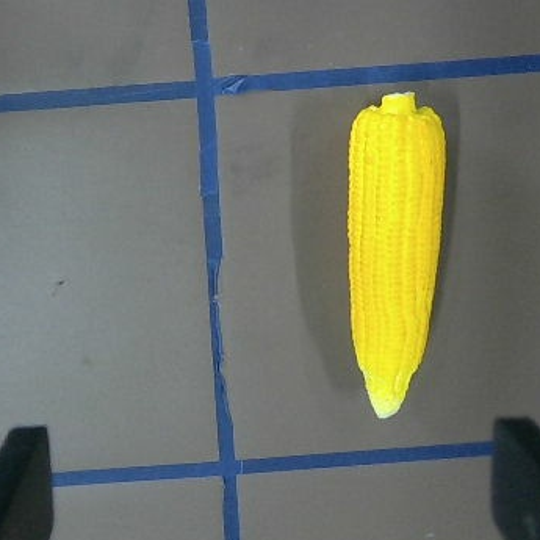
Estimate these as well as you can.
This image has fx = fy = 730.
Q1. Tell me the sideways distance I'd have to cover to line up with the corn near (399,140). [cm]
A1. It comes to 8 centimetres right.

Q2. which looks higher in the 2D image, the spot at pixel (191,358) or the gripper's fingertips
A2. In the 2D image, the spot at pixel (191,358) appears higher than the gripper's fingertips.

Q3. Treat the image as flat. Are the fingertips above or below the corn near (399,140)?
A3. In the image, the fingertips are below the corn near (399,140).

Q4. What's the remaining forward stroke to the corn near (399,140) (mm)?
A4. Roughly 225 millimetres.

